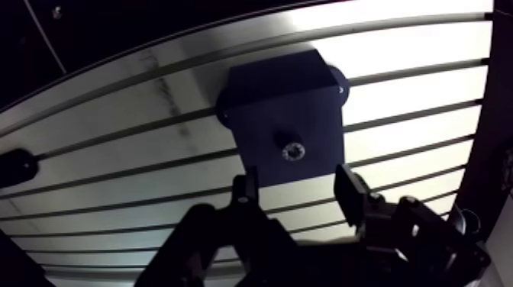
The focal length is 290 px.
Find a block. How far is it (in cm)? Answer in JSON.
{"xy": [282, 114], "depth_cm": 18.5}
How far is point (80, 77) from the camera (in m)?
0.240
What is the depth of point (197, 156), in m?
0.304
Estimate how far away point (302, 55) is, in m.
0.223
